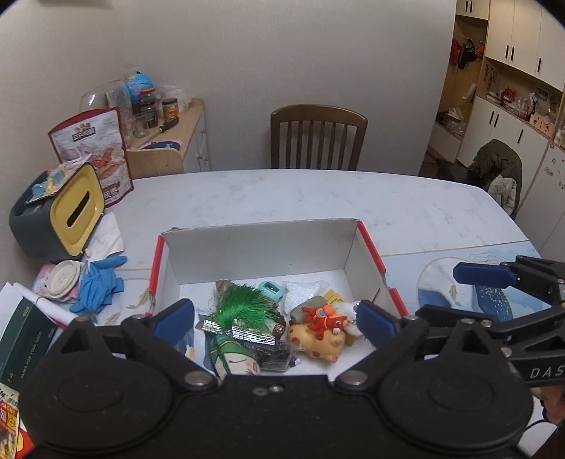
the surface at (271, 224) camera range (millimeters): 340
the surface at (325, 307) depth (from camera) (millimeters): 298
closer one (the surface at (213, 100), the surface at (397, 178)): surface at (397, 178)
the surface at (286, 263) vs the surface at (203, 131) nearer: surface at (286, 263)
